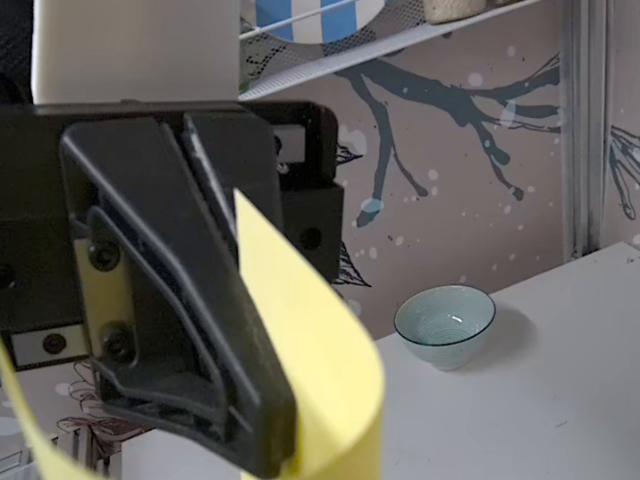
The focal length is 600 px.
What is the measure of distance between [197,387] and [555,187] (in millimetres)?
825

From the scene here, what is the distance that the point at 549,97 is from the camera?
81.5 cm

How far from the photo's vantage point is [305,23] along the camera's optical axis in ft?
2.041

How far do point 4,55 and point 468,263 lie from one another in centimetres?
73.1

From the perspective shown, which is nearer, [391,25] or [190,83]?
[190,83]

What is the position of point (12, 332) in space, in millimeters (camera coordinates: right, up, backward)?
(-77, -22, -149)

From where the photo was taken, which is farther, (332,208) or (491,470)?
(491,470)

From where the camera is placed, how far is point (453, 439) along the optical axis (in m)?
0.589

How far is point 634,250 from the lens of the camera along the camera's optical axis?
0.801 m

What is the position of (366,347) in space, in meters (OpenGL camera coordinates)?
(0.006, -0.013, -0.078)

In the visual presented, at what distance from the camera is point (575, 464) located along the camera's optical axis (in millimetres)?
528

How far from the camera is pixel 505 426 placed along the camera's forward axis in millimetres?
586

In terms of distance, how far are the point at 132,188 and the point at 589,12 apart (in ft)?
2.520

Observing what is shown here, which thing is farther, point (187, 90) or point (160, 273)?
point (187, 90)

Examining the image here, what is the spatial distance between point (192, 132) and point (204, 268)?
42mm

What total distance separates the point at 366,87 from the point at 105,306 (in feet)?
2.086

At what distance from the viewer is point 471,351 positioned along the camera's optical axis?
65.7cm

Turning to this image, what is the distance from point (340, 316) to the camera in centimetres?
8.5

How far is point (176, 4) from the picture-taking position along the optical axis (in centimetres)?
15.0

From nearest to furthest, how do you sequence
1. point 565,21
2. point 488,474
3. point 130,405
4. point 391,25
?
point 130,405, point 488,474, point 391,25, point 565,21

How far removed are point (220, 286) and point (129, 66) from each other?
7.0 cm

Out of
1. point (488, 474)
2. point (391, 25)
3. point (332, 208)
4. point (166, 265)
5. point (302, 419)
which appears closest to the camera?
point (302, 419)

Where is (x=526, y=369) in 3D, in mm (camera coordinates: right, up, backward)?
(229, -136, -652)
